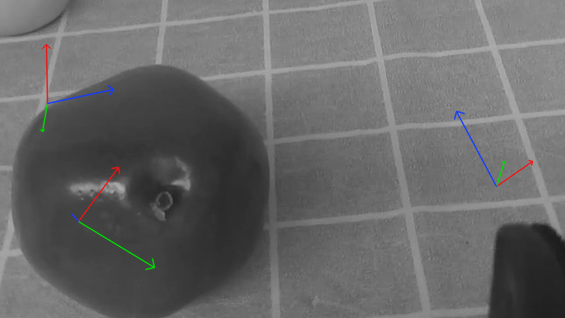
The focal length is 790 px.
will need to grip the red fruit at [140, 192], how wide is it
About 7.8 cm
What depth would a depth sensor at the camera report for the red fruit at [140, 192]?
About 21.9 cm
